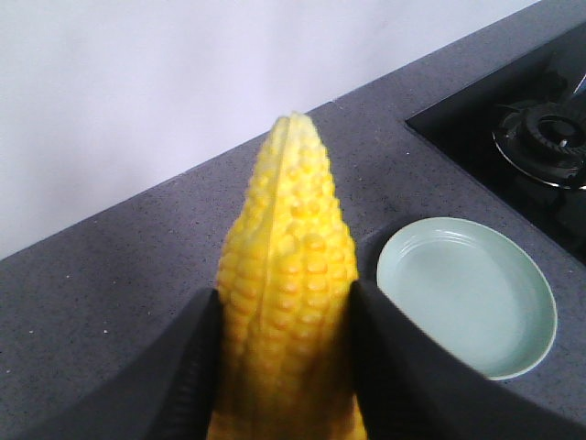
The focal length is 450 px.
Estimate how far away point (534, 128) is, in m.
0.658
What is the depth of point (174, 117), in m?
0.532
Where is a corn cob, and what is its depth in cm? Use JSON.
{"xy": [287, 270], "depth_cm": 10.2}
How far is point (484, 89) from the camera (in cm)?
75.6
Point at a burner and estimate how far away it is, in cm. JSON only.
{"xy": [540, 137], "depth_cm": 64.8}
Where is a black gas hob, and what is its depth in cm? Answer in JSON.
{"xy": [514, 128], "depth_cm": 67.5}
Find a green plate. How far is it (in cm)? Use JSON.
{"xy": [464, 283], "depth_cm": 53.1}
